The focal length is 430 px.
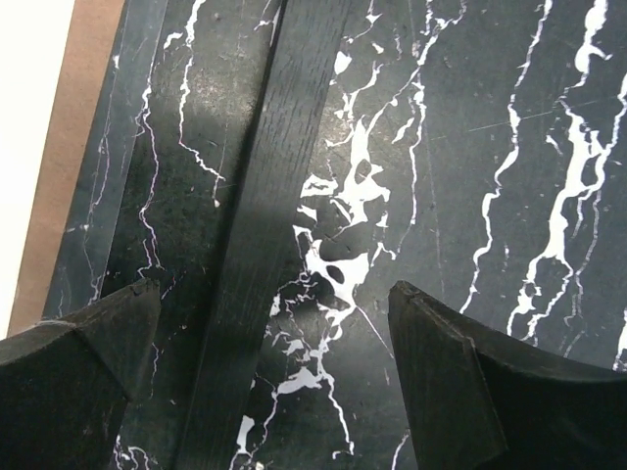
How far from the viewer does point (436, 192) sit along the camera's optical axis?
178 millimetres

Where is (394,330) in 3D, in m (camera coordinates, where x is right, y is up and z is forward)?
(0.027, -0.032, 0.143)

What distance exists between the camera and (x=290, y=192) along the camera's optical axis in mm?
164

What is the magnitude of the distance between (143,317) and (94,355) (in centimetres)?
3.4

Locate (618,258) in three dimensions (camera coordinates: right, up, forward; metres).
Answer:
(0.145, -0.011, 0.208)

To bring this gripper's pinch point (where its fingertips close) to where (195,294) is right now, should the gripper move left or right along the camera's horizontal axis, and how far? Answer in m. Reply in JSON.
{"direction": "left", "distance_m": 0.031}

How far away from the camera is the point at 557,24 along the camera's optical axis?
175 millimetres

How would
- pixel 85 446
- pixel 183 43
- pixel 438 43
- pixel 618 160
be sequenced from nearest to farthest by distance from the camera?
pixel 85 446 → pixel 183 43 → pixel 438 43 → pixel 618 160

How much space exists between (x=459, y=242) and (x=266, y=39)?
113 mm

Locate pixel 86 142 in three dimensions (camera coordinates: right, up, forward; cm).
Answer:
(-7.8, 3.2, 14.2)

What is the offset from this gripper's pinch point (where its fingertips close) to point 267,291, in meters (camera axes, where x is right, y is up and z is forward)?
(-0.003, -0.004, 0.022)

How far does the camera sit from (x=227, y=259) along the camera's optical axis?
0.538ft

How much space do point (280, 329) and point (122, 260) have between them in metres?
0.068

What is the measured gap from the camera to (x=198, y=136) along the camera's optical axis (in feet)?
0.498

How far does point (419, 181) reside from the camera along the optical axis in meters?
0.176

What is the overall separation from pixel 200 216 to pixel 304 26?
78 mm

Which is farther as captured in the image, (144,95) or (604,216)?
(604,216)

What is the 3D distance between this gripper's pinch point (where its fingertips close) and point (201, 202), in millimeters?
42

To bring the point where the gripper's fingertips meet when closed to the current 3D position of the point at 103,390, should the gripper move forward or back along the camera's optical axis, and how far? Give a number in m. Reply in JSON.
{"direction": "back", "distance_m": 0.046}

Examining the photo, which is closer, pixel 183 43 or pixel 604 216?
pixel 183 43

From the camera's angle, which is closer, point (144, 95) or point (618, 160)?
point (144, 95)

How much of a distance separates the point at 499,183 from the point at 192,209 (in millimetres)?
128

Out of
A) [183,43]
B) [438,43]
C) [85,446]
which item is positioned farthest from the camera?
[438,43]

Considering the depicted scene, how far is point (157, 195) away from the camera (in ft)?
0.501

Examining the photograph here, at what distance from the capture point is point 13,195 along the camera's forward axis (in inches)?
5.50

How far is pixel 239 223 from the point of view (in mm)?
162

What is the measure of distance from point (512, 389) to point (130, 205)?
0.436 feet
